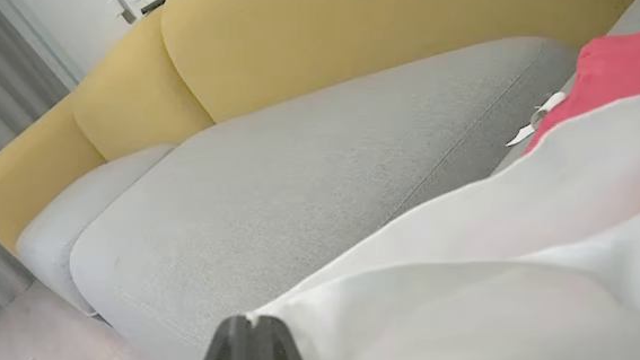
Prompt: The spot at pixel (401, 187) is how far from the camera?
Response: 567 millimeters

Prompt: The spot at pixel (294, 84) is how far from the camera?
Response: 1222 millimeters

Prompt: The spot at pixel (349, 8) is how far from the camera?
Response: 983 millimeters

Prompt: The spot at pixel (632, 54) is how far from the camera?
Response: 438 millimeters

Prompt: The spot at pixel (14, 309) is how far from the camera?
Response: 2728 millimeters

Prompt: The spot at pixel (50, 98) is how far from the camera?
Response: 3244 millimeters

